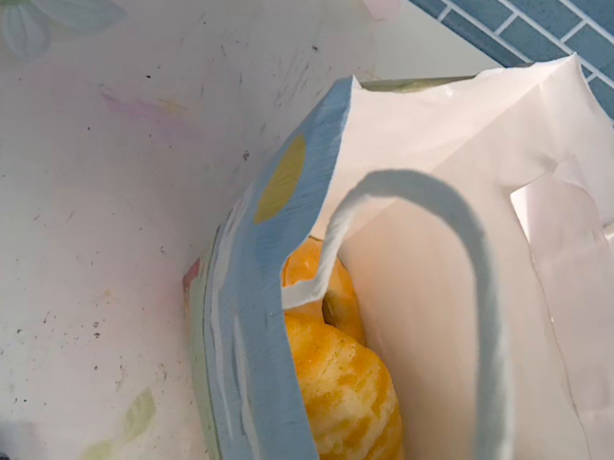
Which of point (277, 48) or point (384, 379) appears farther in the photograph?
point (277, 48)

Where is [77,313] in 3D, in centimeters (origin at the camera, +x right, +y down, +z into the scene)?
(-14.6, 5.2, 36.5)

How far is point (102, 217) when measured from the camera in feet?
1.281

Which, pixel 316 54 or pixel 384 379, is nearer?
pixel 384 379

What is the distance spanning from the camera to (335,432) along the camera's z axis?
28.1cm

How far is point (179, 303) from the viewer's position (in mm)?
388

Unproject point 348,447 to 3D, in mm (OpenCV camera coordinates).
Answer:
(24, 113, 284)

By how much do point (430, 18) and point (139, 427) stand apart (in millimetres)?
485

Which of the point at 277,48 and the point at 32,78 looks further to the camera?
the point at 277,48

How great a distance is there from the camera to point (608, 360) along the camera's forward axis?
0.585 ft

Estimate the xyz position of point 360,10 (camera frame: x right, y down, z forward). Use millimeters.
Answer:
(59, -213, 552)

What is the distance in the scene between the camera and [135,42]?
1.460ft

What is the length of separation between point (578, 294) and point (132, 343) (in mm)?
289

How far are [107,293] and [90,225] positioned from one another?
4.7 centimetres

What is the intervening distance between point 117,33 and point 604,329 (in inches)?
16.06

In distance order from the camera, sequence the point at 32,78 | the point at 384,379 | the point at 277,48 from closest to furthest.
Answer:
the point at 384,379, the point at 32,78, the point at 277,48

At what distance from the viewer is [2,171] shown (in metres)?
0.381

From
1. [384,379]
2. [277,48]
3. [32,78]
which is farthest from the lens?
[277,48]

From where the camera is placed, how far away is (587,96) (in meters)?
0.174

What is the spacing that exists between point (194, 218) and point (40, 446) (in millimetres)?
167

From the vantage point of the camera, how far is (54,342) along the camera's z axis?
0.355m

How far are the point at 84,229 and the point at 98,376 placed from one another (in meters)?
0.094

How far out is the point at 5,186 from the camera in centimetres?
37.8
